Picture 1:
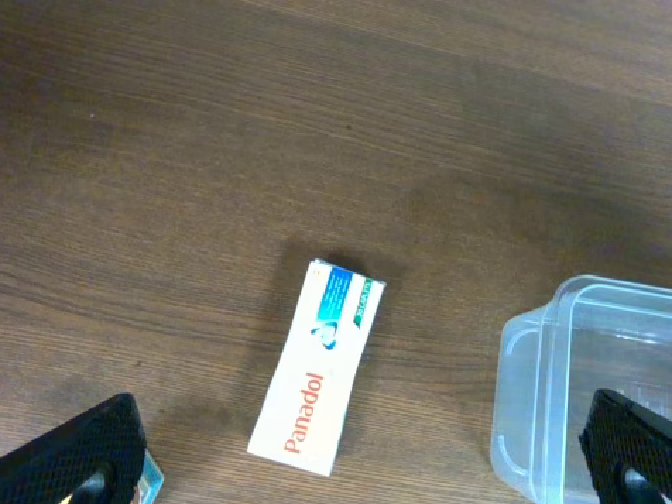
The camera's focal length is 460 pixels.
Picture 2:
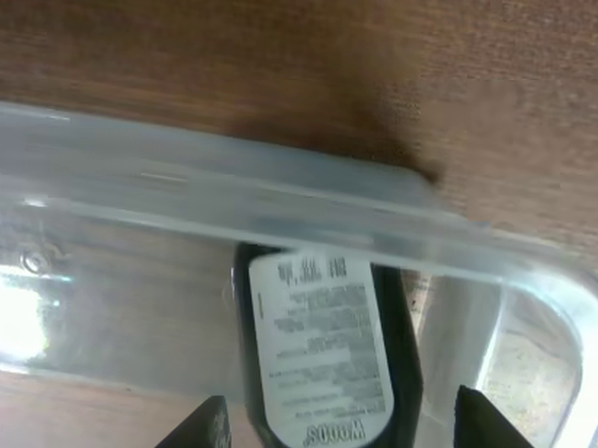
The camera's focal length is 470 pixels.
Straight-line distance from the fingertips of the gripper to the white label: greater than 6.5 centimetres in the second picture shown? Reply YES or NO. NO
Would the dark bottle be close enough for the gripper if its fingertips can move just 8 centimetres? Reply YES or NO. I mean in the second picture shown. YES
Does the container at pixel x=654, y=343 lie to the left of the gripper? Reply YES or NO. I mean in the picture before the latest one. NO
